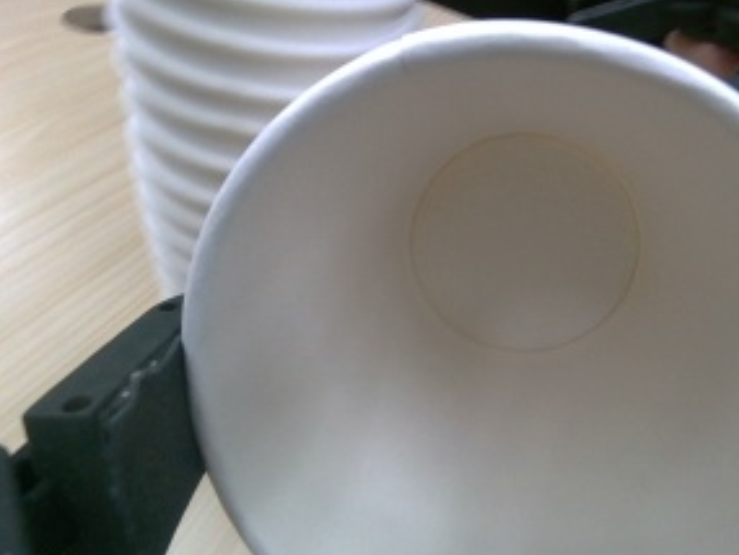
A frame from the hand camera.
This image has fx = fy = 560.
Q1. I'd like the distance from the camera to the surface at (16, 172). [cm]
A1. 31.0

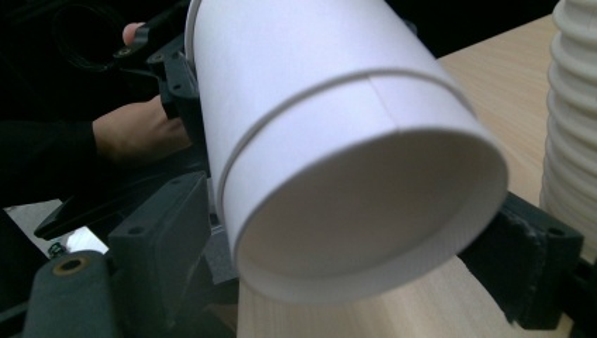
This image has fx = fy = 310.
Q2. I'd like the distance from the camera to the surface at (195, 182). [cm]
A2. 8.9

